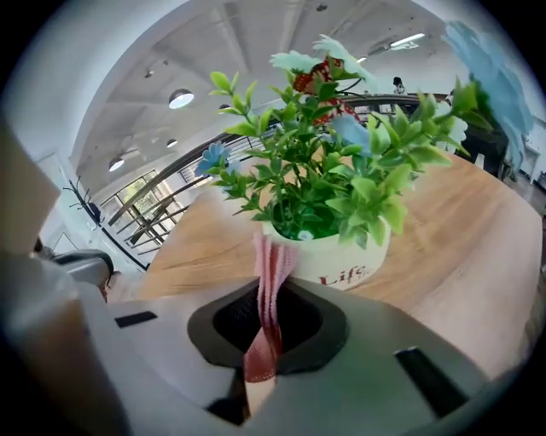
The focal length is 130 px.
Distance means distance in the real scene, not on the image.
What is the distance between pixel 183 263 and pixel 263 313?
0.683 feet

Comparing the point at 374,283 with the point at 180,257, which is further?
the point at 180,257

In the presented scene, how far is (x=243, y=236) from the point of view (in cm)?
22.1

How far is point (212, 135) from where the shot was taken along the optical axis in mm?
4805

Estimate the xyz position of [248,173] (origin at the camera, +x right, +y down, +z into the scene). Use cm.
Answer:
(-10.2, -17.1, 51.1)

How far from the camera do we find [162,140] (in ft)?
12.571

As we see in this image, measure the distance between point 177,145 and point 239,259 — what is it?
664.8cm

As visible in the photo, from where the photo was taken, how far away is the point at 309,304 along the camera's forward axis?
0.216 feet

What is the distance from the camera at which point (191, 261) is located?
21.3 centimetres

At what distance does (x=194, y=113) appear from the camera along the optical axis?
3.706m

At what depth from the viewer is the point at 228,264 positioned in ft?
0.600

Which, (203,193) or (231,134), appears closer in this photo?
(203,193)

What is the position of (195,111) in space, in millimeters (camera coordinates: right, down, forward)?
(-2938, -3898, 3666)

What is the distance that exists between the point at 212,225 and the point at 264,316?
24.3cm

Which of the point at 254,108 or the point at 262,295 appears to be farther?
the point at 254,108

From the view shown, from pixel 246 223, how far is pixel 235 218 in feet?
0.134

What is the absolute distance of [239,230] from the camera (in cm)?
23.7

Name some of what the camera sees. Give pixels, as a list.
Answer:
- pink cloth [269, 289]
- cream pot [337, 255]
